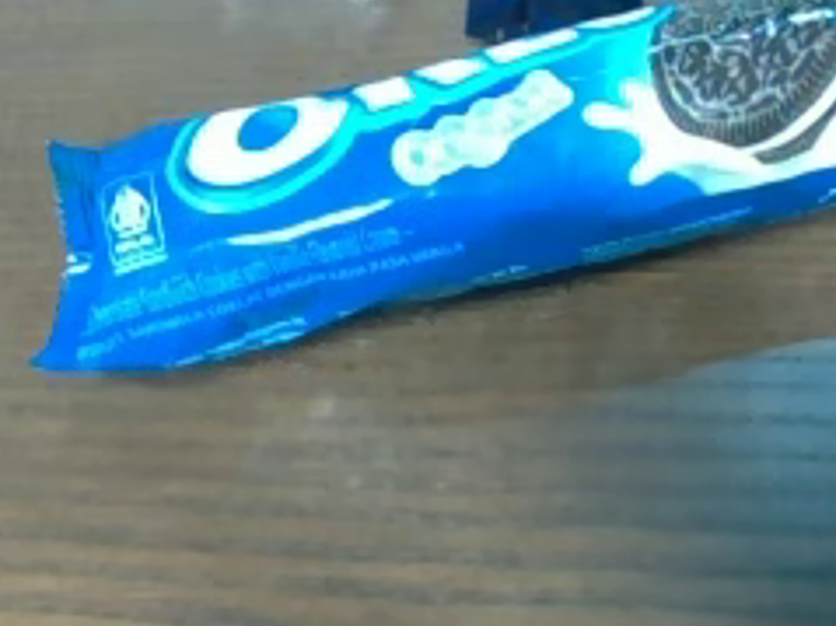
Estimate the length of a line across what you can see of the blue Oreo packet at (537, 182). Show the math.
True size ≈ 4.1 cm
Opposite edges: (505, 44), (558, 272)
Size in the image = sqrt((558 - 505)^2 + (272 - 44)^2) = 234 px
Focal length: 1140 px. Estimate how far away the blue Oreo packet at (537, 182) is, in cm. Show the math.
Depth = focal length * true size / size in the image = 1140 * 4.1 / 234 = 20.0 cm
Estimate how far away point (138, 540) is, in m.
0.204
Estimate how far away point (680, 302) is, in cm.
22.0
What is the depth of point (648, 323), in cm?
21.8
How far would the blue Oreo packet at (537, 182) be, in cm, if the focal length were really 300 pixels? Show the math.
Depth = focal length * true size / size in the image = 300 * 4.1 / 234 = 5.3 cm
